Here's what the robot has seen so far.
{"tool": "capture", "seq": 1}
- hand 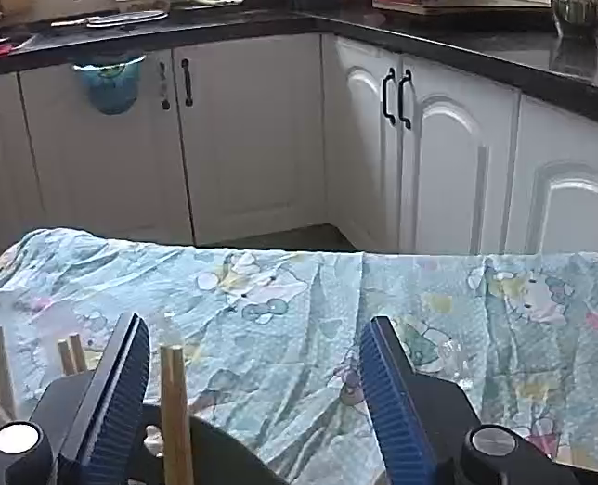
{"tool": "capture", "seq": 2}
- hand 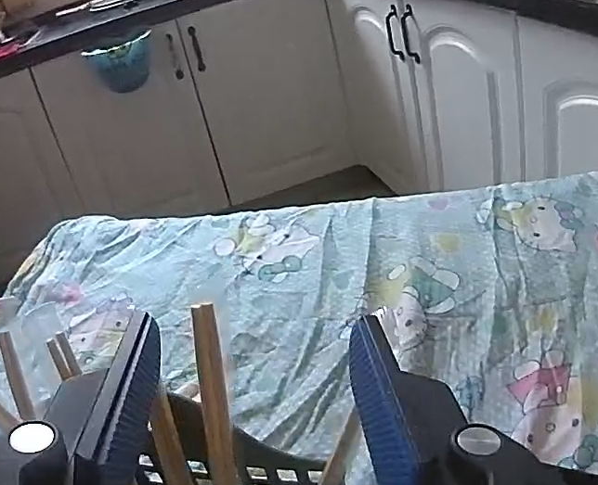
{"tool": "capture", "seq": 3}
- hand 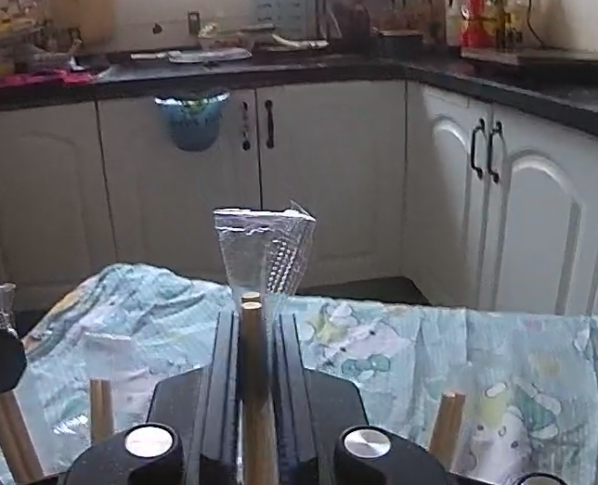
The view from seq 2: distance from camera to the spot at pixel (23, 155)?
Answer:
4.6 ft.
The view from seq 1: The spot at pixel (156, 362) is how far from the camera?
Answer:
1.6 ft.
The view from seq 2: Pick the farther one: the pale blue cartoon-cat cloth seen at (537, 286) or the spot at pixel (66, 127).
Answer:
The spot at pixel (66, 127).
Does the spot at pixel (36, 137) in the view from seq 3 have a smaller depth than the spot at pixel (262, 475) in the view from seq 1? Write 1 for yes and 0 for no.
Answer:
0
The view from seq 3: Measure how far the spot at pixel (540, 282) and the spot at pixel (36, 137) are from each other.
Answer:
4.0 ft.
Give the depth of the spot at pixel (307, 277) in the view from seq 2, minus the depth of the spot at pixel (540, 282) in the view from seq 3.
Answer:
-1.5 ft.
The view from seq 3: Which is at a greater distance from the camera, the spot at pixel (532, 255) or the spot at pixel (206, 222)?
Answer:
The spot at pixel (206, 222).
